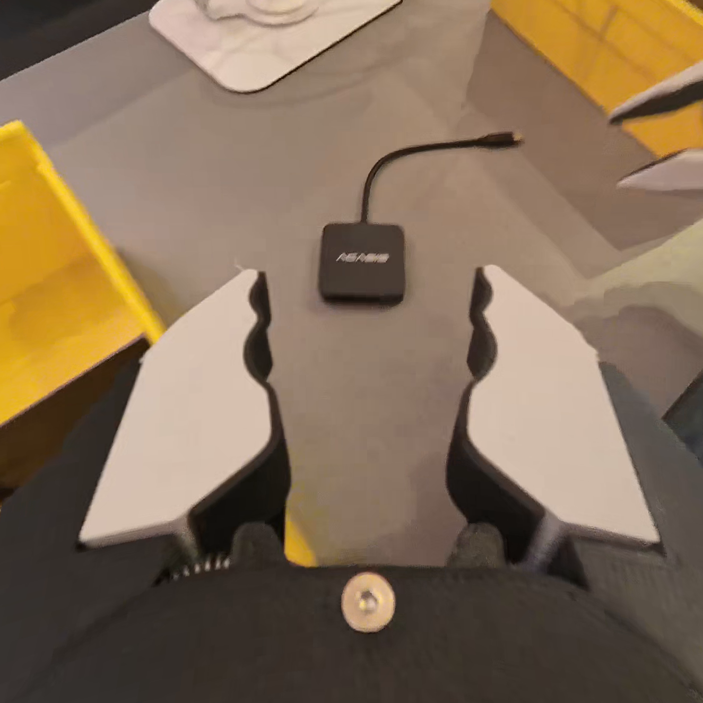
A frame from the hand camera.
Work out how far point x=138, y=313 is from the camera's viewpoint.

About 19.3 cm from the camera.

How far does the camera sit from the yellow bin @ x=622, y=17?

Maybe 28.0 cm.

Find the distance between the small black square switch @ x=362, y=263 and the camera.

Estimated at 29.7 cm.

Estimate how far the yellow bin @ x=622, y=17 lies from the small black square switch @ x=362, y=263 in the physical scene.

They're about 26.5 cm apart.

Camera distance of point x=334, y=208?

Roughly 32.7 cm from the viewpoint.

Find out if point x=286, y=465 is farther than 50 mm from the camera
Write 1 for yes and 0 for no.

1

